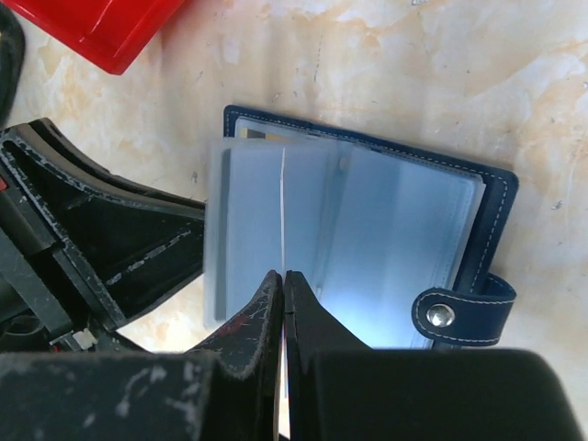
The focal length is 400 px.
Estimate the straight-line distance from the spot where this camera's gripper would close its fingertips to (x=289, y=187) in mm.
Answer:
52

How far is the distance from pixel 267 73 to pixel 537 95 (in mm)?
131

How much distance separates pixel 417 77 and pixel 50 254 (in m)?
0.179

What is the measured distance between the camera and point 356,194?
19.2 centimetres

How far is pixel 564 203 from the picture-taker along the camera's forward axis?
150 millimetres

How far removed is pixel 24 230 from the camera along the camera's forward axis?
6.53 inches

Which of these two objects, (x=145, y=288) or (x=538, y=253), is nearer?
(x=538, y=253)

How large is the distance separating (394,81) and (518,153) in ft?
0.201

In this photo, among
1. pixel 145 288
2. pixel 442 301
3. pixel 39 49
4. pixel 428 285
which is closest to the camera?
pixel 442 301

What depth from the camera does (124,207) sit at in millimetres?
185

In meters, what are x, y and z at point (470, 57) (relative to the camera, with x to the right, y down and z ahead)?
(0.071, -0.066, 0.159)

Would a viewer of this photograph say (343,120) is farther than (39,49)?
No

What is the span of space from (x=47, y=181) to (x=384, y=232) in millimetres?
150

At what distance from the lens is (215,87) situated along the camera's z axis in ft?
0.791

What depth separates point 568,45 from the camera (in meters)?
0.140

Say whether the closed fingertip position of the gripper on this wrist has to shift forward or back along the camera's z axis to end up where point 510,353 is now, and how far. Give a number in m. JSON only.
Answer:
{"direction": "back", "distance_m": 0.115}

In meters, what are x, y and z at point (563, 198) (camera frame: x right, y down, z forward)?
(0.103, -0.008, 0.150)

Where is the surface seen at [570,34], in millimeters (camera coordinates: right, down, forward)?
(98, -66, 139)

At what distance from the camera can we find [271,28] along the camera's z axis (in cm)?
21.0

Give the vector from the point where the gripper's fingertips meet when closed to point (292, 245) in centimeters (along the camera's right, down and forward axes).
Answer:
(0.2, -0.9, 4.5)

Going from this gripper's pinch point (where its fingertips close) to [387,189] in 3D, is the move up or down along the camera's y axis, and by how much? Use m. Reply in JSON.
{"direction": "up", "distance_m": 0.036}

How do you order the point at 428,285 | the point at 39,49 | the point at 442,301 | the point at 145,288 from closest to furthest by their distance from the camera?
the point at 442,301 → the point at 428,285 → the point at 145,288 → the point at 39,49

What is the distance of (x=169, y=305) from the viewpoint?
31.7cm

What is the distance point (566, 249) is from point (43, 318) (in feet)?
0.712

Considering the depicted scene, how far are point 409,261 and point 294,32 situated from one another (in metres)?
0.128

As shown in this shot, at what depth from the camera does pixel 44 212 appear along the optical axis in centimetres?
16.5

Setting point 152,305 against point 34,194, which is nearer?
point 34,194
